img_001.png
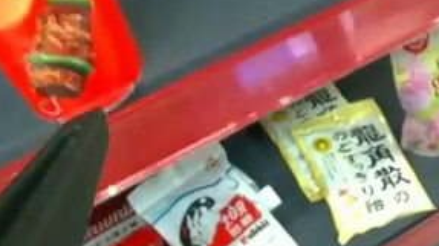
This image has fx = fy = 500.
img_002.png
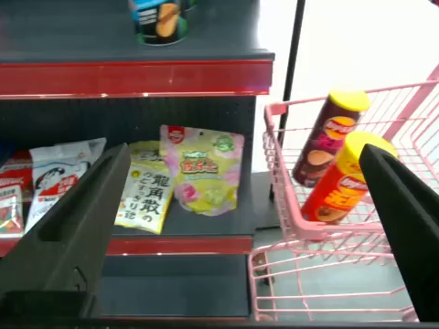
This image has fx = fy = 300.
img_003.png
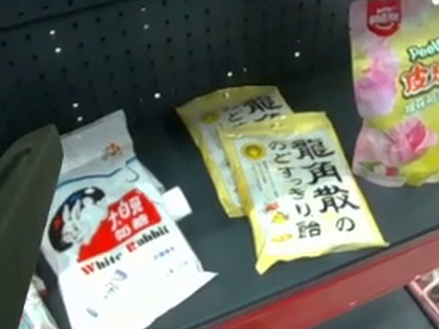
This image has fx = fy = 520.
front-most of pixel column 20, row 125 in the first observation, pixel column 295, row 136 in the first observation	pixel column 20, row 125 in the first observation
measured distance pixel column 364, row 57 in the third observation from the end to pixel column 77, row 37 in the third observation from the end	15.9 centimeters
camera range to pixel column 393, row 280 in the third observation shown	52.8 centimeters
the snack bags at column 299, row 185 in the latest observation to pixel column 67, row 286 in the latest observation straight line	24.7 centimeters
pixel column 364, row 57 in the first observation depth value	28.9 centimeters
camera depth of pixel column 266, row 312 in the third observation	48.4 centimeters
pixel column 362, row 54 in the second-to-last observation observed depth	225.0 centimeters
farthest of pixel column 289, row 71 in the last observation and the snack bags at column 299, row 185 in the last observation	pixel column 289, row 71 in the last observation
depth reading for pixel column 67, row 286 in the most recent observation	46.6 centimeters
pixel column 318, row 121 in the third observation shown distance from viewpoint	61.1 centimeters
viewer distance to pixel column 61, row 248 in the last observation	47.7 centimeters
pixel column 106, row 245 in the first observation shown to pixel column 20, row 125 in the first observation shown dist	41.6 centimeters
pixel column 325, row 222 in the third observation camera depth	51.3 centimeters
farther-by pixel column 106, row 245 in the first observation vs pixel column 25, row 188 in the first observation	55.3 centimeters
